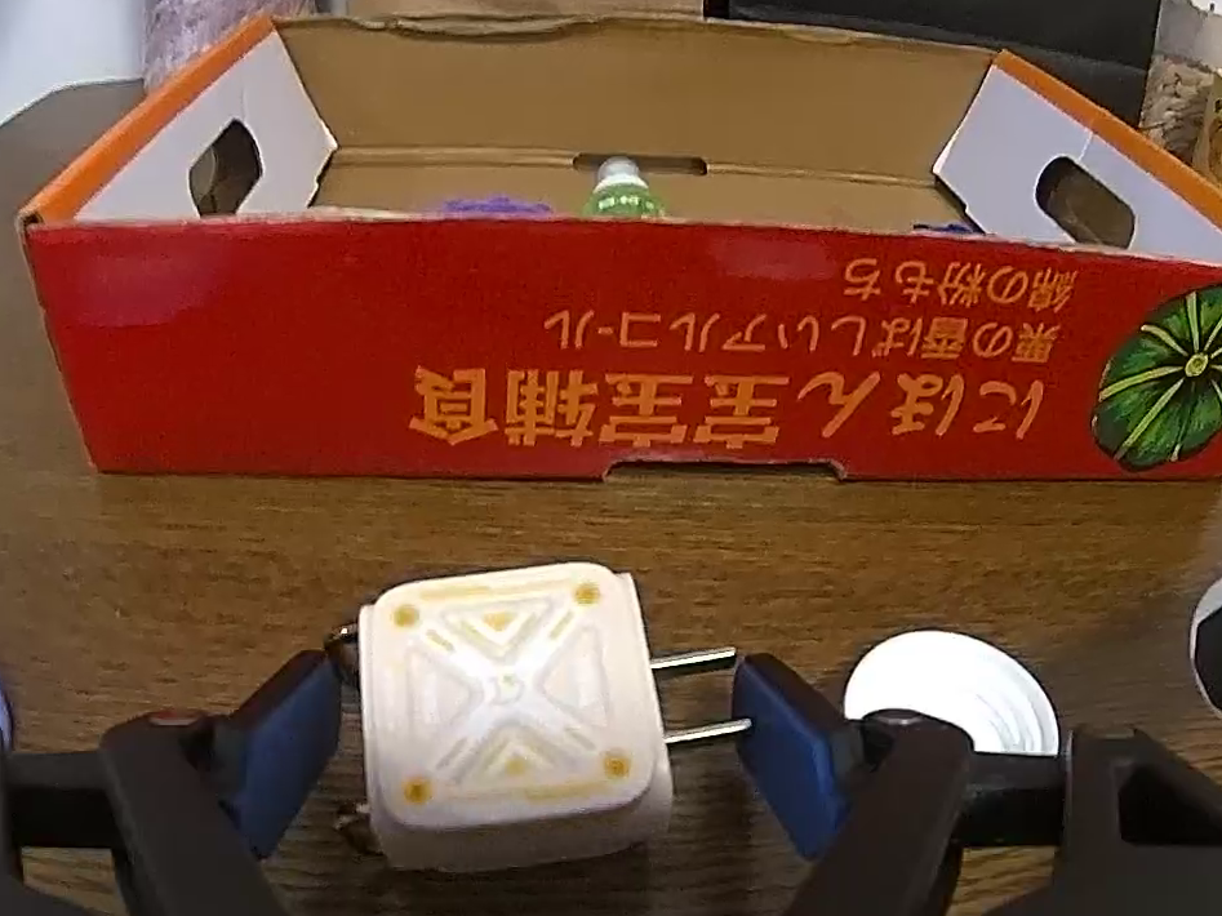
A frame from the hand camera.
Question: The green-capped bottle is fixed. To meet it, should the cream plug adapter go farther from the camera or closer to the camera? Reply with one of those two words.
Answer: farther

Question: Quick check: is the cream plug adapter less than 93 mm wide? (yes/no)
Answer: yes

Question: In screen terms, is the open red cardboard box at (678, 386) up or down from the green-capped bottle?
Answer: down

Question: To reach the open red cardboard box at (678, 386), which is stationary, would the cream plug adapter move closer to the camera or farther from the camera?
Answer: farther

Question: To get to the open red cardboard box at (678, 386), does the cream plug adapter need to travel up or down in the frame?
Answer: up

